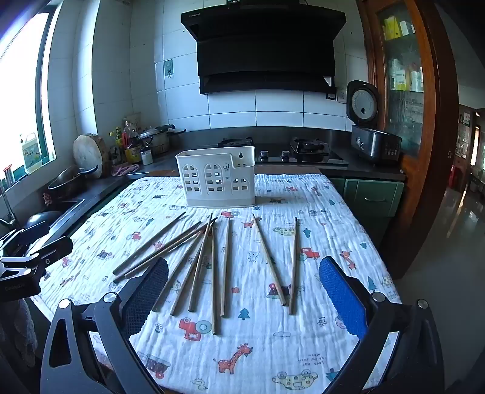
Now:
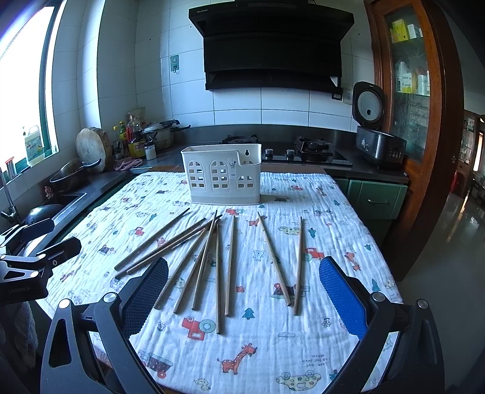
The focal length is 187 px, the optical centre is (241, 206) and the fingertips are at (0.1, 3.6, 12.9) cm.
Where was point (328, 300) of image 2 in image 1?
[324, 299]
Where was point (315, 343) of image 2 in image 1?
[311, 342]
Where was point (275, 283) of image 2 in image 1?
[270, 283]
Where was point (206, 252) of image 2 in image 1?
[202, 254]
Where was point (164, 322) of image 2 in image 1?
[161, 324]
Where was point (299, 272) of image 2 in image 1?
[294, 272]
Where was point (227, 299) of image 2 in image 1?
[223, 300]
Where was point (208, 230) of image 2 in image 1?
[203, 233]
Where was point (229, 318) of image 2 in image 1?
[225, 318]
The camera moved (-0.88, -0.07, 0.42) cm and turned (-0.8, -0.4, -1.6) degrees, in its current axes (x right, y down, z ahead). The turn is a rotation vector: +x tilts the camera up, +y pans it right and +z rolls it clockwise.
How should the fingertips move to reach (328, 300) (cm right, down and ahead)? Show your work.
Same point in image 1: (324, 299)
Lens distortion: too large to triangulate
Depth by eye: about 22.8 cm
Right of the camera: about 12.7 cm
Down from the camera: about 13.7 cm
Offset = (right, down, depth) - fingertips = (12.7, 13.7, 22.8) - (0.1, 3.6, 12.9) = (12.6, 10.1, 9.9) cm
Between the fingers? no
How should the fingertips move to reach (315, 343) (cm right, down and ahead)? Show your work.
Same point in image 1: (311, 342)
Lens distortion: too large to triangulate
Depth by eye: about 17.3 cm
Right of the camera: about 9.2 cm
Down from the camera: about 17.1 cm
Offset = (right, down, depth) - fingertips = (9.2, 17.1, 17.3) - (0.1, 3.6, 12.9) = (9.1, 13.5, 4.4) cm
Between the fingers? no
